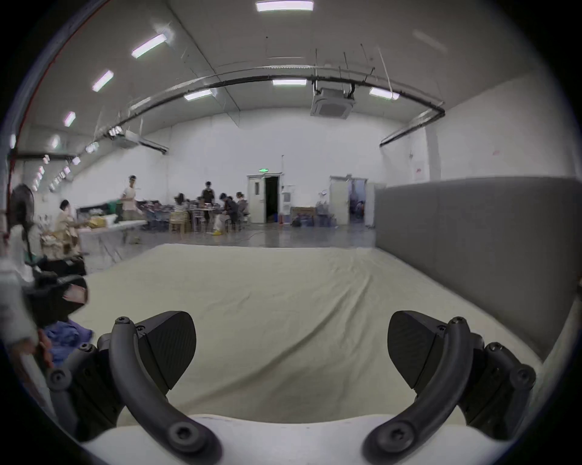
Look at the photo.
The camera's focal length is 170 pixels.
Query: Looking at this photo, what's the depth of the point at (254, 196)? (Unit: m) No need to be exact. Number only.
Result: 7.3
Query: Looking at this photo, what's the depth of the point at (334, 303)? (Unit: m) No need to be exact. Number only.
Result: 0.6
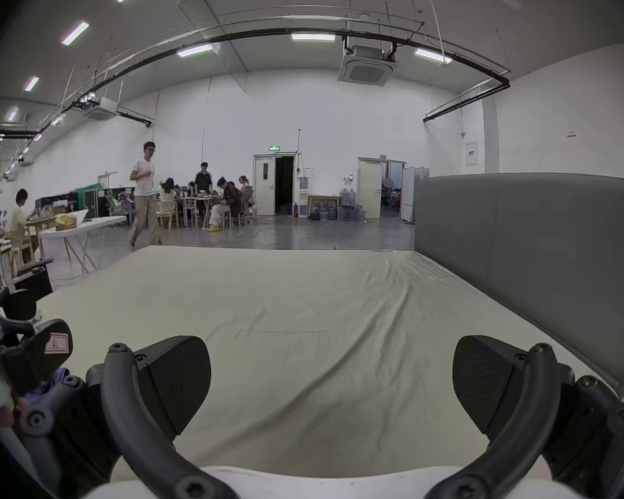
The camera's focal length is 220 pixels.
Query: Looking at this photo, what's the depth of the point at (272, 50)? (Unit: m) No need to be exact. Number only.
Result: 4.7
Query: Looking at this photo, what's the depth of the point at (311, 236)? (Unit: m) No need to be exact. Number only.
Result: 4.5
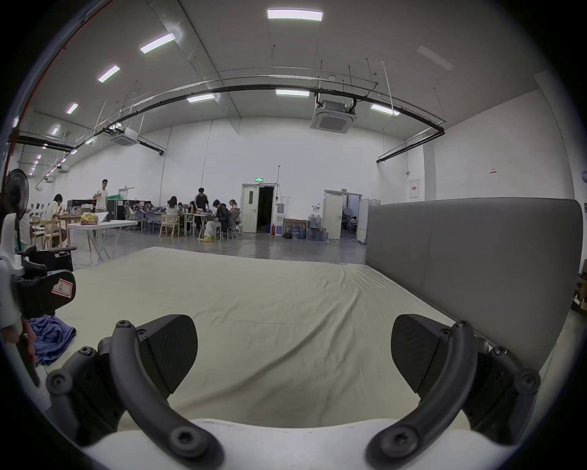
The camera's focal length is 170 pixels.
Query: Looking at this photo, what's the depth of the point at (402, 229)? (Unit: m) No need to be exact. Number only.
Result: 0.9
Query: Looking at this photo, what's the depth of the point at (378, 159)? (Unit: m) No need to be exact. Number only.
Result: 6.9
